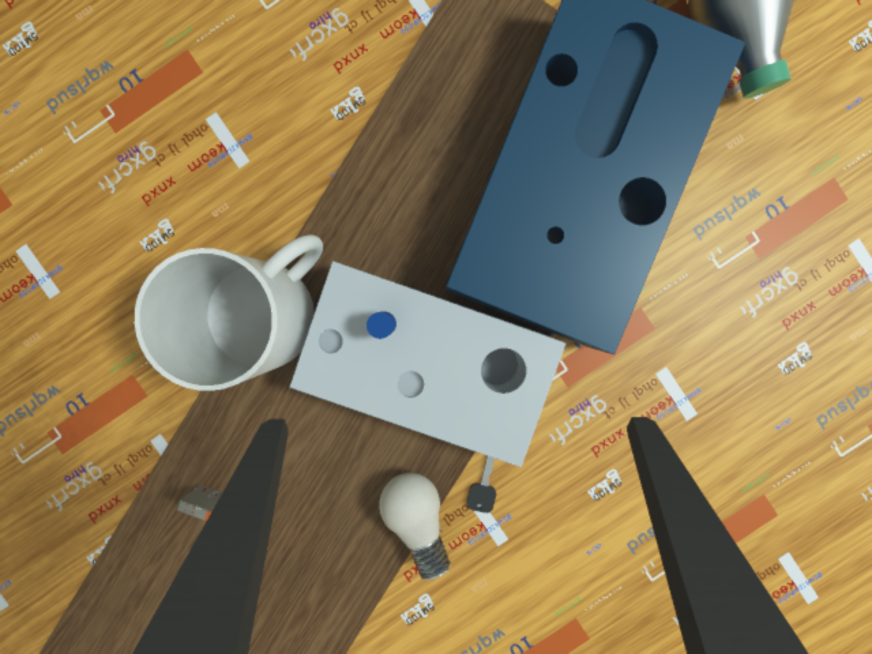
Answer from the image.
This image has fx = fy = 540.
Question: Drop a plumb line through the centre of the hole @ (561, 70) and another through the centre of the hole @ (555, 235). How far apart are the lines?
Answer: 10.6 cm.

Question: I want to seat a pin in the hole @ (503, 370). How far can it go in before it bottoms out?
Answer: 4.0 cm.

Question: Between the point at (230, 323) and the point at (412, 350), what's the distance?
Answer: 15.0 cm.

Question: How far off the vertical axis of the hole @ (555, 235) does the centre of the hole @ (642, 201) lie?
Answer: 6.1 cm.

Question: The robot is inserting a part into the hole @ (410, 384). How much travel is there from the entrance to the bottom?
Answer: 0.6 cm.

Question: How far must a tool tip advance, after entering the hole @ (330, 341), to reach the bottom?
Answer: 0.6 cm.

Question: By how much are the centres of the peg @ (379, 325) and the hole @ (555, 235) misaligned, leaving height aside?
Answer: 12.8 cm.

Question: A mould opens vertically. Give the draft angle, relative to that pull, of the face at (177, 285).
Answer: 0 degrees.

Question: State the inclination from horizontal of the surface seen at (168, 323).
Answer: 90 degrees.

